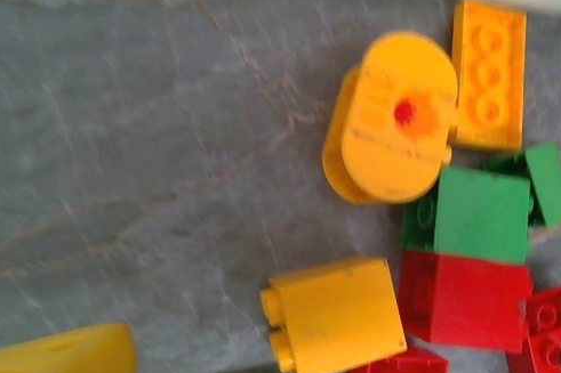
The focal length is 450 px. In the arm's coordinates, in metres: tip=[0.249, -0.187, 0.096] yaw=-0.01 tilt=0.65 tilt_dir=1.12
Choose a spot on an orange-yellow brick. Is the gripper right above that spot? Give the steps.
Orange-yellow brick: at (333, 314)
Where the gripper would land: (294, 307)
Gap right in the image ≈ 0.013 m
Gap up in the image ≈ -0.003 m
Image right, in the arm's axes = (cos(yaw), sin(yaw)) = (cos(-0.01), sin(-0.01)) = (1.000, -0.010)
Image up, in the arm's axes = (-sin(yaw), cos(yaw)) = (0.010, 1.000)
Move = gap right × image right + gap up × image up = 0.013 × (1.000, -0.010) + (-0.003) × (0.010, 1.000) = (0.013, -0.003) m
New position = tip + move = (0.249, -0.187) + (0.013, -0.003) = (0.262, -0.190) m
Length of the move = √(0.013² + (-0.003)²) = 0.013 m
Lined up (within 0.02 m)? 0.013 < 0.02, so yes
